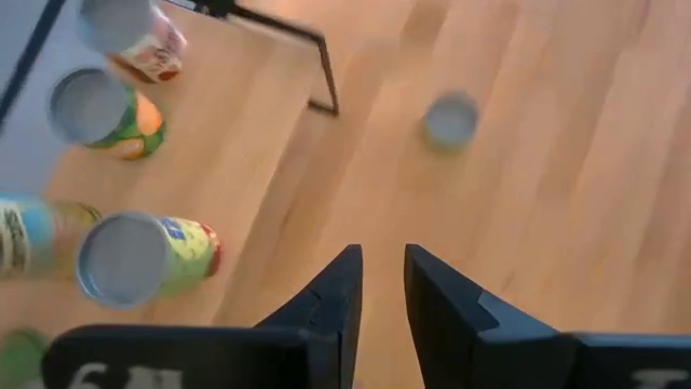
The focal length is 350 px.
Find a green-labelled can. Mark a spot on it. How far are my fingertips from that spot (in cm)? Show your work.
Where the fingertips would meet: at (381, 259), depth ≈ 11.0 cm
Green-labelled can: at (106, 118), depth ≈ 27.2 cm
Forward = object depth − fingertip depth = 27.2 − 11.0 = 16.2 cm
Right of the fingertips ≈ -20.1 cm
Down from the fingertips ≈ -8.2 cm
Total distance = √(forward² + right² + down²) = √(16.2² + (-20.1)² + (-8.2)²) = 27.1 cm
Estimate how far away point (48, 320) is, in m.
0.304
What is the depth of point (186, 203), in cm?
31.4
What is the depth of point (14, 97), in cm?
138.8
